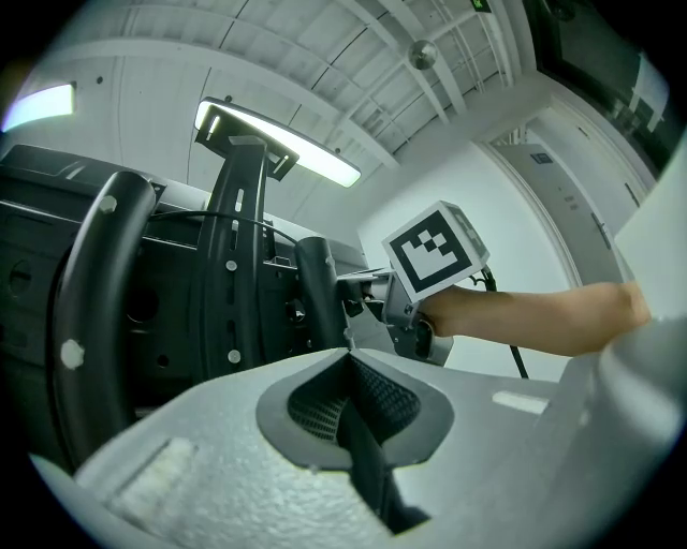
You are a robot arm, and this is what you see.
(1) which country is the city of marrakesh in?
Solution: morocco
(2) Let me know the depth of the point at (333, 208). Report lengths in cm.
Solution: 202.7 cm.
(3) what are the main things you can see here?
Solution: there's a gripper up close, a cube with a black and white marker, a person's arm, a black metal frame with tubes, ceiling lights and a door.
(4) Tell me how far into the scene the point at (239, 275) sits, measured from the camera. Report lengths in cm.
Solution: 15.0 cm.
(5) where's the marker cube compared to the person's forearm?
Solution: the marker cube is just above the hand end of the forearm, to the left of most of the arm.
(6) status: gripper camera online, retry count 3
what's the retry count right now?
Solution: 3 retries
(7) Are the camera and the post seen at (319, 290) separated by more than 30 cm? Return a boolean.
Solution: False
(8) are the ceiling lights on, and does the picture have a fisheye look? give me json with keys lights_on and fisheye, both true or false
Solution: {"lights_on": true, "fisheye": true}
